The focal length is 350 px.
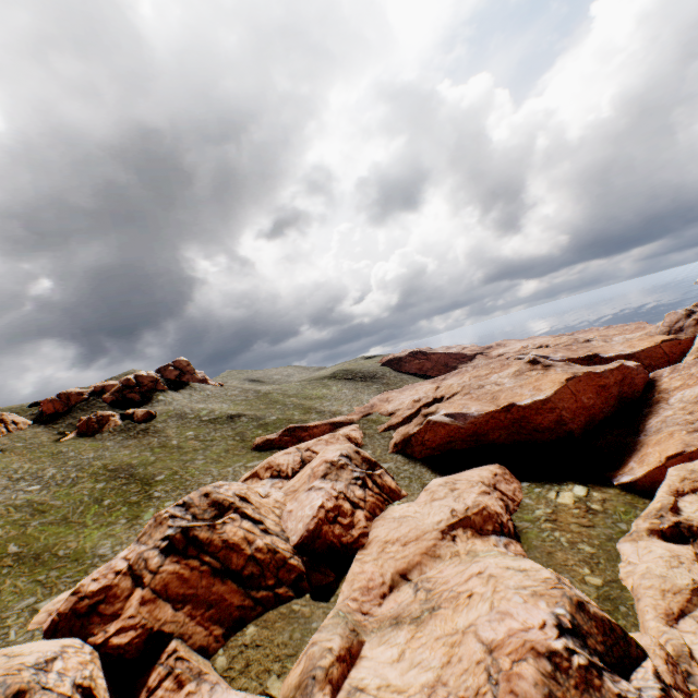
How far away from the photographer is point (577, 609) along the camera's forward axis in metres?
18.4

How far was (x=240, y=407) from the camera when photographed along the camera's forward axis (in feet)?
239

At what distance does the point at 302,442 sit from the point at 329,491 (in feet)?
75.0

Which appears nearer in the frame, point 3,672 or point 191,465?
point 3,672

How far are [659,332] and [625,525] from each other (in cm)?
6846

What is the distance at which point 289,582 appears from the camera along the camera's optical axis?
27891 millimetres

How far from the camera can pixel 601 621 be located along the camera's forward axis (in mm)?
18531

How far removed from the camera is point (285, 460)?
150 ft

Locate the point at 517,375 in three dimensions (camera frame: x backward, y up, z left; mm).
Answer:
(-66125, -5063, -31926)

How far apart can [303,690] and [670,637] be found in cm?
2117

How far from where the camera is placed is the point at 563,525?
109ft

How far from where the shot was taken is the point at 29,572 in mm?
30594

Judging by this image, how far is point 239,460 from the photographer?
51.7m

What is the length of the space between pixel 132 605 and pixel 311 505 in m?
14.6

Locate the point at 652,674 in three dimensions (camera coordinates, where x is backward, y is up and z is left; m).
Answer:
(-16.95, -15.81, -14.75)

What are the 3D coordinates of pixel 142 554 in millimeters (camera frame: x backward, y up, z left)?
(-26328, -15509, 15591)

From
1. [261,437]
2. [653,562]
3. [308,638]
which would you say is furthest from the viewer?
[261,437]

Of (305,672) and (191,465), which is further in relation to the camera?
(191,465)

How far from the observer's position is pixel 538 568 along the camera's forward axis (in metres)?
21.3

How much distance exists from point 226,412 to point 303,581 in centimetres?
4555

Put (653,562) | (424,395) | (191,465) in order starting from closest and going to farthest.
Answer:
(653,562), (191,465), (424,395)

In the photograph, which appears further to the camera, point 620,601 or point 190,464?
point 190,464

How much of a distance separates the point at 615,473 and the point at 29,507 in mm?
66928
